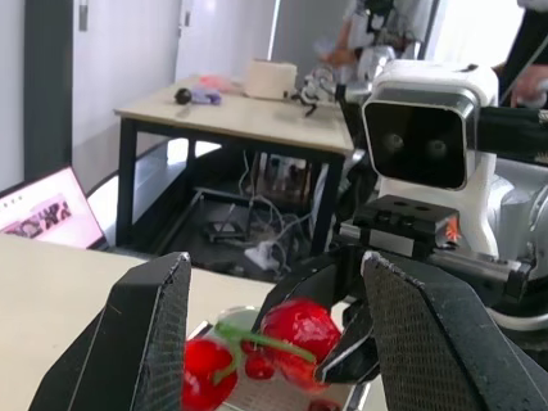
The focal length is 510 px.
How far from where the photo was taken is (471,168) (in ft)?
0.678

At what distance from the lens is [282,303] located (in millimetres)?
172

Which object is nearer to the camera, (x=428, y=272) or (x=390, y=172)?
(x=428, y=272)

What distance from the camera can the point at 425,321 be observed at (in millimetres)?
74

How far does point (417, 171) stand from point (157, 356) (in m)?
0.171

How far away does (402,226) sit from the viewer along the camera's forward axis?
0.683 ft

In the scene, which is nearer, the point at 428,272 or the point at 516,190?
the point at 428,272

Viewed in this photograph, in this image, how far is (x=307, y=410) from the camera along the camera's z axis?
0.452 meters

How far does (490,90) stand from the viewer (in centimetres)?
19.5

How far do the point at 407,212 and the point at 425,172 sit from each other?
18 mm

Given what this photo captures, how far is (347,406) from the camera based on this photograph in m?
0.405

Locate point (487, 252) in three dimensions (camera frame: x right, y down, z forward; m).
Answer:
(0.090, 0.020, 0.220)

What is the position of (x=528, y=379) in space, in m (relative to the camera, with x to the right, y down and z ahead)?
(0.031, 0.021, 0.063)

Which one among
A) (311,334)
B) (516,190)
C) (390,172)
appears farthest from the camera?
(516,190)

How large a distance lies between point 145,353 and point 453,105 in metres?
0.160

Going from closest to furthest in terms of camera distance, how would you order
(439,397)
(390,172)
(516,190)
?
(439,397) < (390,172) < (516,190)

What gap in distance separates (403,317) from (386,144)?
0.476 ft

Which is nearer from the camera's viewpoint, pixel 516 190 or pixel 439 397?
pixel 439 397

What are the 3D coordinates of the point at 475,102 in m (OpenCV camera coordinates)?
(0.073, -0.038, 0.192)

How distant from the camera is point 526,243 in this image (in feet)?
0.978

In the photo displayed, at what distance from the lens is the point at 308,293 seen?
0.650ft

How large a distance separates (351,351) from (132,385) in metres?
0.111

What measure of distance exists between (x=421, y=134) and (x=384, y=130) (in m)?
0.016
